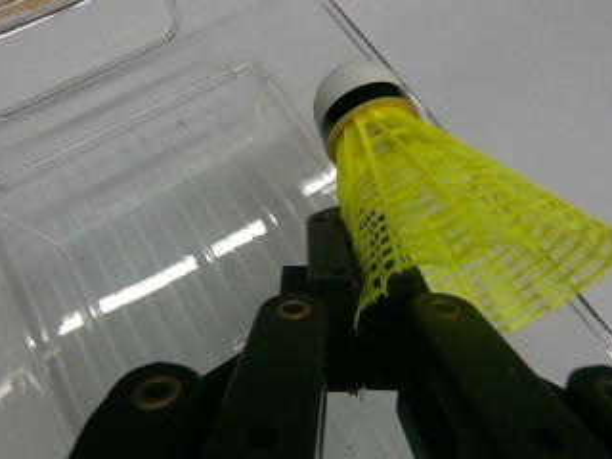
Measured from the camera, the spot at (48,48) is 22cm away.
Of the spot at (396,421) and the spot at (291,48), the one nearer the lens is the spot at (396,421).
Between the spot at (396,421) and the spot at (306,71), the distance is 17cm.
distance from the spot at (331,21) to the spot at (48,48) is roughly 15cm
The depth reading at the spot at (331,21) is 22cm.
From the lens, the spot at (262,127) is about 20cm away.
